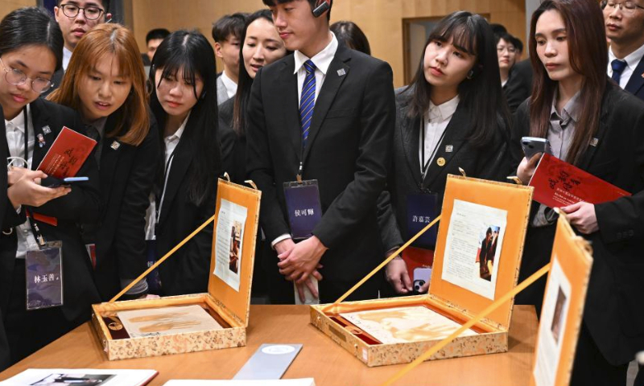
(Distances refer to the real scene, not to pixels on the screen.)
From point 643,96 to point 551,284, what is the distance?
2398mm

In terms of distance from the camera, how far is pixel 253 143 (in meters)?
2.40

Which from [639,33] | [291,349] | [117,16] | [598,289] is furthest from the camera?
[117,16]

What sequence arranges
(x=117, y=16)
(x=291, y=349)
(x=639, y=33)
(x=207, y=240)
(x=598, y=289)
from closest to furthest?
(x=291, y=349)
(x=598, y=289)
(x=207, y=240)
(x=639, y=33)
(x=117, y=16)

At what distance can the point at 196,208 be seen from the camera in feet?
7.80

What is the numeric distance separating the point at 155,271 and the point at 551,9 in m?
1.57

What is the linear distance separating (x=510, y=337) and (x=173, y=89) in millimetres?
1401

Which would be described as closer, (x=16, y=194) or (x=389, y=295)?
(x=16, y=194)

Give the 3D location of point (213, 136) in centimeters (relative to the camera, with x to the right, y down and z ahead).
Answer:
(-38, -20, 246)

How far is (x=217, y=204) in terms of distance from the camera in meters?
1.95

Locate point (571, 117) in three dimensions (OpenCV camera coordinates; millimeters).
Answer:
(770, -232, 2164)

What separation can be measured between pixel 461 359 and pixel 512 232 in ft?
1.03

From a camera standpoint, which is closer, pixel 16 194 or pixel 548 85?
pixel 16 194

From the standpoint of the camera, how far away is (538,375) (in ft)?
3.53

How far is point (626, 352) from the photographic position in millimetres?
1958

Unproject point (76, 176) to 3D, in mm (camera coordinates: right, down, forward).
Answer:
(-713, -48, 2037)

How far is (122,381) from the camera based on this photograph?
138cm

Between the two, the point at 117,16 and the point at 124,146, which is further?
the point at 117,16

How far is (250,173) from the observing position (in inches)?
93.7

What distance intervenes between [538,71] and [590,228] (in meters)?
0.57

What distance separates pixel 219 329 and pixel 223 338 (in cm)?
2

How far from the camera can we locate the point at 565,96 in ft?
7.29

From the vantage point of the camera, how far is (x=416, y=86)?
8.86ft
